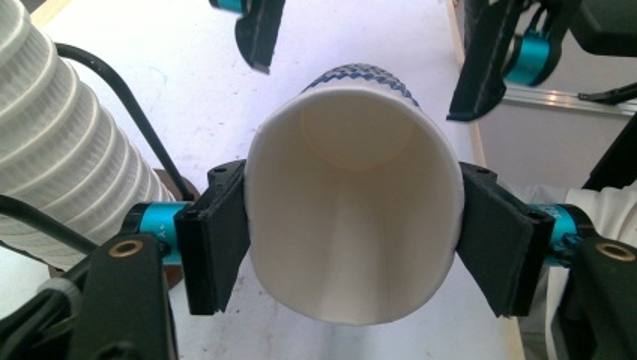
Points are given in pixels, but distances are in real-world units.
1. Q: distance between the spot at (197, 117) and the spot at (113, 164)?
0.15 metres
2. Given 0.57 metres, is the spot at (197, 117) nearer the camera than that?
yes
3. Now determine: the spot at (217, 92) or the spot at (576, 122), which is farther from the camera?
the spot at (576, 122)
4. what depth is the spot at (505, 125) at
1.06 metres
5. What is the depth value of the spot at (603, 90)?
1.11 metres
6. Quick one: depth of the spot at (66, 219)?
0.15 metres
